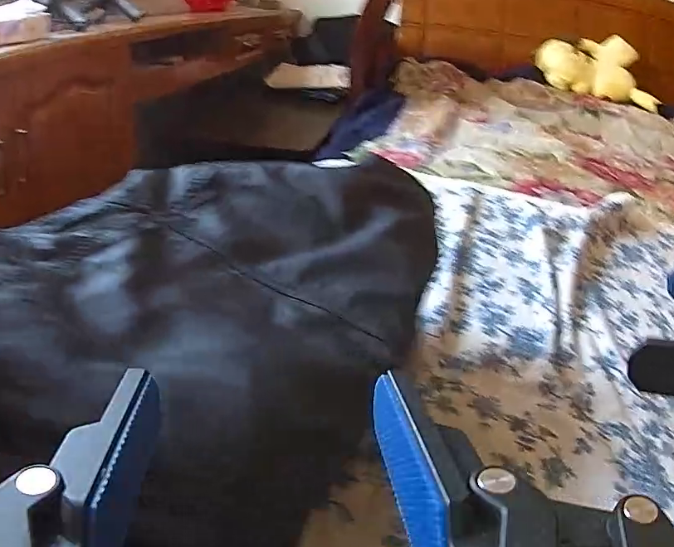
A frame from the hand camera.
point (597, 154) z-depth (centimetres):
124.0
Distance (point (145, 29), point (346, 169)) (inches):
36.1
